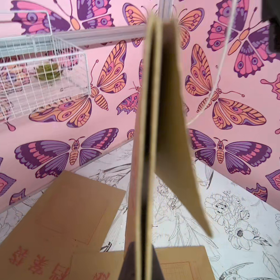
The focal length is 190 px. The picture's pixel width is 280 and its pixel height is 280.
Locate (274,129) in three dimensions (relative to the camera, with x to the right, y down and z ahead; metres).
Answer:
(0.407, -0.030, 0.570)

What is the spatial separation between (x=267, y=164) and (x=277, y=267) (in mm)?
282

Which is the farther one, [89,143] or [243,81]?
[89,143]

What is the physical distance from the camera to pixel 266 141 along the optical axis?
596 millimetres

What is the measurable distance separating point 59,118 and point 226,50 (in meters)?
0.551

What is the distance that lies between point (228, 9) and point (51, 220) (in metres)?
0.751

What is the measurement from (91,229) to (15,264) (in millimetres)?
179

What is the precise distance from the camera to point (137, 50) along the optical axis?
693 mm

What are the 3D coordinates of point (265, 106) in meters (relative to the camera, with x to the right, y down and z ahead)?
(0.375, -0.094, 0.566)

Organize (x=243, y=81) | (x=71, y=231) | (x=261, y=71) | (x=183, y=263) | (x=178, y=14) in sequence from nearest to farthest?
(x=183, y=263) → (x=71, y=231) → (x=261, y=71) → (x=243, y=81) → (x=178, y=14)

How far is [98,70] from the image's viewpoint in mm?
610

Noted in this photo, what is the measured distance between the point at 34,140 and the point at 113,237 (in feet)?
1.117

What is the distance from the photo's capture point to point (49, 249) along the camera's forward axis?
0.466 meters

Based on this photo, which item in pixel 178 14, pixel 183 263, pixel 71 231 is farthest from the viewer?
pixel 178 14

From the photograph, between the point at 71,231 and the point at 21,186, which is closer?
the point at 71,231

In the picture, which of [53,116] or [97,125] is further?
[97,125]

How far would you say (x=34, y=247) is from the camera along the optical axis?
468 mm

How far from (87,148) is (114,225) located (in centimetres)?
29.2

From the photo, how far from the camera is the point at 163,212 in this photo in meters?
0.573

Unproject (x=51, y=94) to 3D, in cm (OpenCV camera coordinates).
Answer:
(-24.6, -11.8, 53.2)

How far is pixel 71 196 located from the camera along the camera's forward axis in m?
0.588

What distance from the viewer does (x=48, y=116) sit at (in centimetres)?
55.3

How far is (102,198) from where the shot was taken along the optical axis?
1.947 ft
